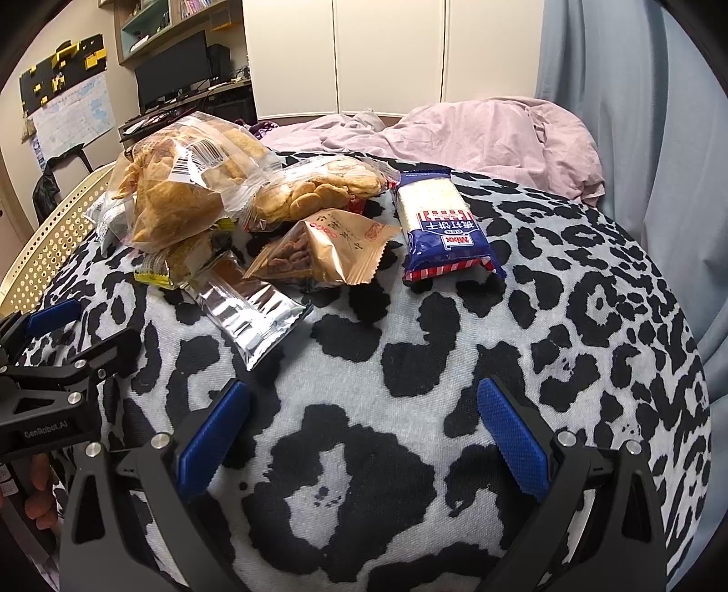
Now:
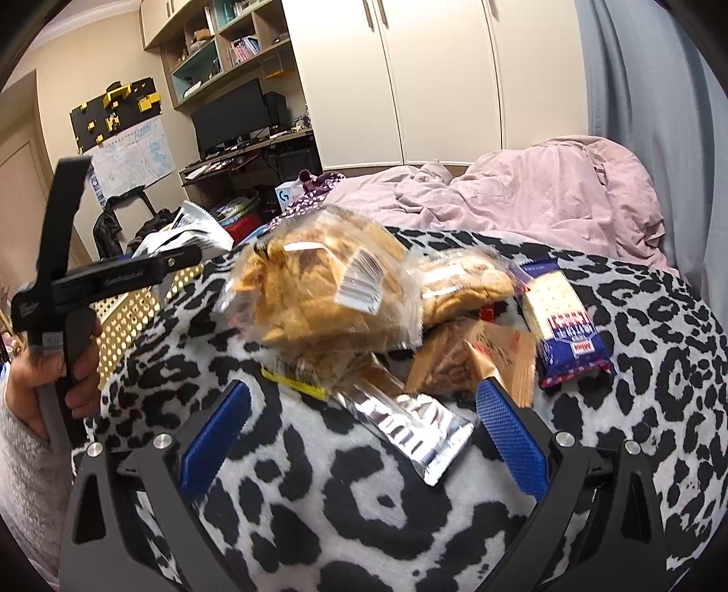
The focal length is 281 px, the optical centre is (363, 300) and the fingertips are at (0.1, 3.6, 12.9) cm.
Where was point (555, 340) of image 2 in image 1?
[423, 231]
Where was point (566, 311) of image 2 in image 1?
[444, 209]
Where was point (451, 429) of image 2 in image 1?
[281, 314]
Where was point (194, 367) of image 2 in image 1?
[92, 287]
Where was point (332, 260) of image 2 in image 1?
[176, 150]
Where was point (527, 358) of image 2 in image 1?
[379, 243]
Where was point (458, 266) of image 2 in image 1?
[324, 167]
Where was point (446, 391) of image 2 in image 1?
[286, 278]
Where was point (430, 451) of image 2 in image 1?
[256, 336]
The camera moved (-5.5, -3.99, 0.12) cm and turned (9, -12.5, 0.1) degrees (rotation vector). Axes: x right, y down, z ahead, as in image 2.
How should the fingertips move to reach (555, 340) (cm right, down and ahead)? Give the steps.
Match in image 1: (423, 231)
Lens distortion: too large to triangulate
Estimated depth: about 14.6 cm
Right of the camera: about 12.2 cm
Down from the camera: about 2.5 cm
From the fingertips = (right, down, depth) - fingertips = (12.2, 2.5, 14.6) - (0.1, 3.6, 12.9) = (12.1, -1.1, 1.7) cm
Would closing now pinch that exact spot? no
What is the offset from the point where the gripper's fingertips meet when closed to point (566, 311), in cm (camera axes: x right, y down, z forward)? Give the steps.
Match in image 1: (444, 209)
Lens distortion: too large to triangulate
Estimated depth: about 16.0 cm
Right of the camera: about 14.4 cm
Down from the camera: about 0.7 cm
From the fingertips = (right, down, depth) - fingertips = (14.4, 0.7, 16.0) - (0.1, 3.6, 12.9) = (14.3, -2.9, 3.1) cm
Would closing now pinch that exact spot? no
